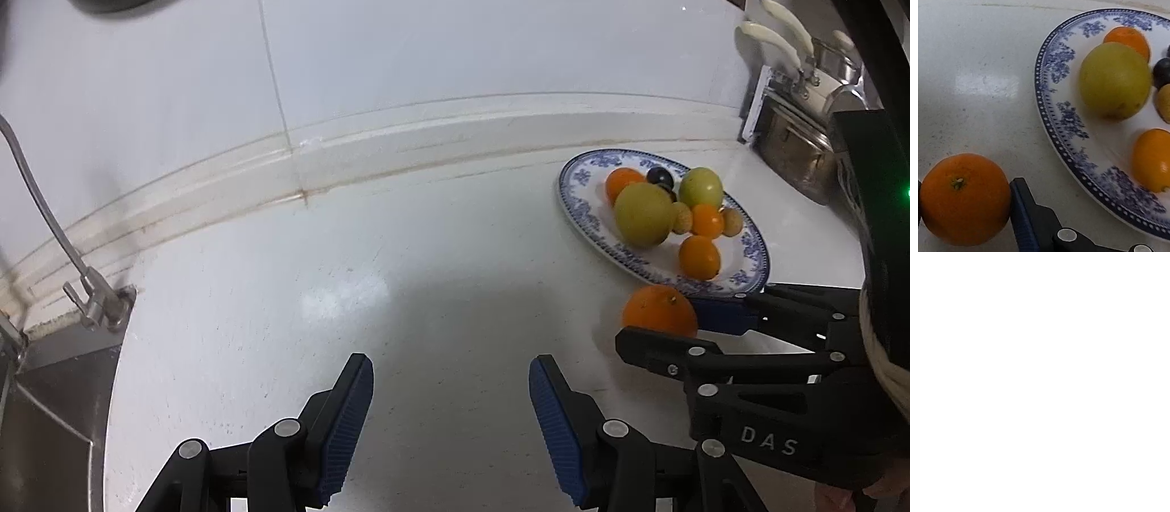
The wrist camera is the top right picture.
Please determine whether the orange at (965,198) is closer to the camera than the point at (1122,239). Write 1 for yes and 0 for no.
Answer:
1
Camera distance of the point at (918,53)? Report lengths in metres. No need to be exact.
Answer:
0.20 m
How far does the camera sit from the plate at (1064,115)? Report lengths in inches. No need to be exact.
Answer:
6 in
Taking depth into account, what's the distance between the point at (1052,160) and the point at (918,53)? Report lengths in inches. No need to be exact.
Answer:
6 in
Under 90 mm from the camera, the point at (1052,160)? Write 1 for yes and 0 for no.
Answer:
0
